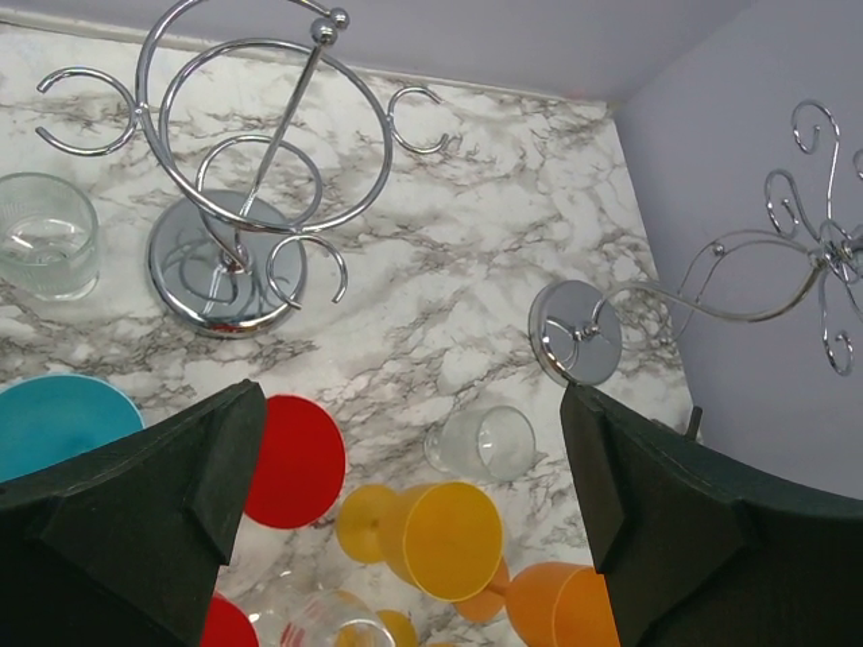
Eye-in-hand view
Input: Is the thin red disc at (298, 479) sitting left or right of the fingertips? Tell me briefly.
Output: Relative to my fingers, the thin red disc at (298, 479) is on my left.
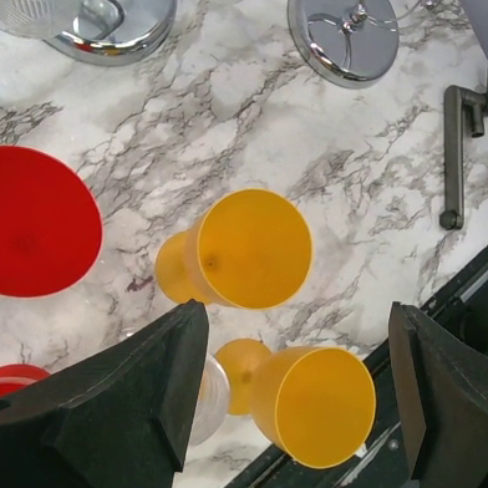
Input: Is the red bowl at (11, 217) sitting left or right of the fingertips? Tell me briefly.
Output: Relative to my fingers, the red bowl at (11, 217) is on my left.
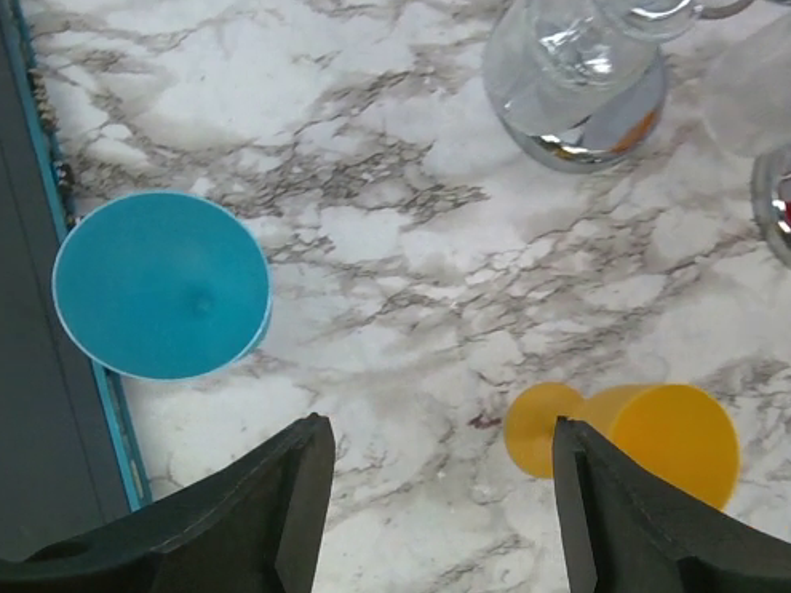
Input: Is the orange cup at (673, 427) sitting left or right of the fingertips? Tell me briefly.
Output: Relative to my fingers, the orange cup at (673, 427) is on my right.
